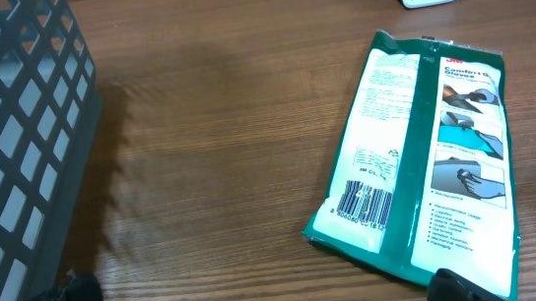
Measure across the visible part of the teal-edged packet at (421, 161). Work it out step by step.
Real size ~ 13.3 cm
Endpoints: (339, 147), (513, 177)
Apparent size = sqrt((513 - 339)**2 + (177 - 147)**2) = 177 px
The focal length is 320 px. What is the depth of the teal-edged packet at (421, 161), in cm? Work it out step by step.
Depth = focal length * real size / apparent size = 320 * 13.3 / 177 = 24.0 cm
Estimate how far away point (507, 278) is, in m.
0.202
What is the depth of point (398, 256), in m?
0.215
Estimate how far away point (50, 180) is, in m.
0.232
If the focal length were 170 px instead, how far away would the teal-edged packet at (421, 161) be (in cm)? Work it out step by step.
Depth = focal length * real size / apparent size = 170 * 13.3 / 177 = 12.8 cm
